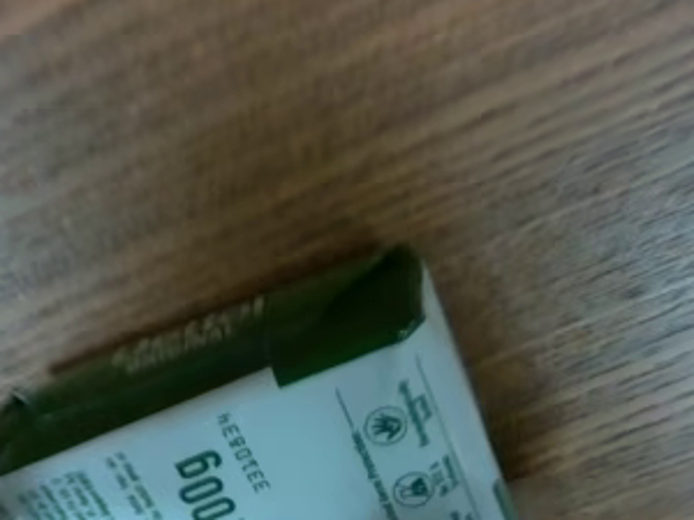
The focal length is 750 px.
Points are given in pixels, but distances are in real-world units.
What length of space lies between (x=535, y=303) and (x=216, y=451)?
0.050 m

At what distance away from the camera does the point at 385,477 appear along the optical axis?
0.081 meters

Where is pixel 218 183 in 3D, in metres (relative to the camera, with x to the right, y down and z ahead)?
(-0.017, -0.010, 0.097)

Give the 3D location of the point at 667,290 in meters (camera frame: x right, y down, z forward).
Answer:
(0.044, 0.004, 0.105)

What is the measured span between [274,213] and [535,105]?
0.036 meters

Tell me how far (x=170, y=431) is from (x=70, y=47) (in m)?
0.048

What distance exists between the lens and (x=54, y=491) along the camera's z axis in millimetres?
80

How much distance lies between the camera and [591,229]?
102 millimetres

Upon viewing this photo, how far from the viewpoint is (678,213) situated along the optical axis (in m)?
0.102

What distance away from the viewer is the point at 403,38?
9.2 cm

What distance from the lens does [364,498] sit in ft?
0.267

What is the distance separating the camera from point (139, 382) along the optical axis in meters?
0.090

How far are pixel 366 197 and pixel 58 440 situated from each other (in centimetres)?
4.8

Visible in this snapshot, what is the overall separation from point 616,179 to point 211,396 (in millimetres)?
59

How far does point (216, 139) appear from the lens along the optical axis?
95mm

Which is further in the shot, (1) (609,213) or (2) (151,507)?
(1) (609,213)

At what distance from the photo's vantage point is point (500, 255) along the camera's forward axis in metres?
0.102

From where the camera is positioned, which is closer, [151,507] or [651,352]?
[151,507]

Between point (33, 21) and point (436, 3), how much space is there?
0.157ft

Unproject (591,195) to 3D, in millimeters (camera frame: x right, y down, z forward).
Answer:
(32, -8, 100)
